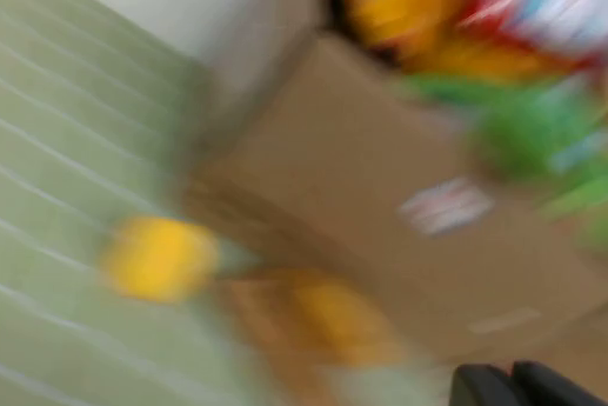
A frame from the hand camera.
Do you know how wide the yellow snack @ x=162, y=258 is? Roughly is fine.
5cm
distance from camera to the yellow snack @ x=162, y=258? Roughly is fine.
38cm
